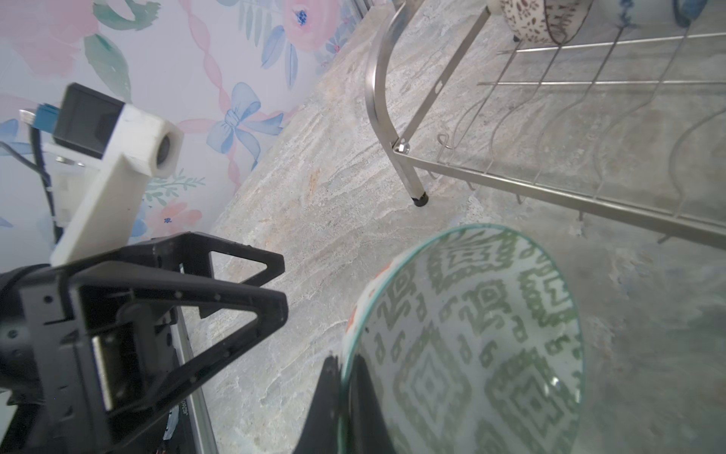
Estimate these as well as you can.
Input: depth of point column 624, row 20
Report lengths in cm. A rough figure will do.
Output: 17 centimeters.
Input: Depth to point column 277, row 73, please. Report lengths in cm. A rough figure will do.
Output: 55 centimeters.
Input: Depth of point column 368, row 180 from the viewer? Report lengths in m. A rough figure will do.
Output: 0.34 meters.
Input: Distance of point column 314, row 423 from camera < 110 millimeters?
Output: Yes.
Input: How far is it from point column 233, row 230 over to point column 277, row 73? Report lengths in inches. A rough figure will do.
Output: 13 inches.
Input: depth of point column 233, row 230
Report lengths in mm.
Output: 477 millimeters.
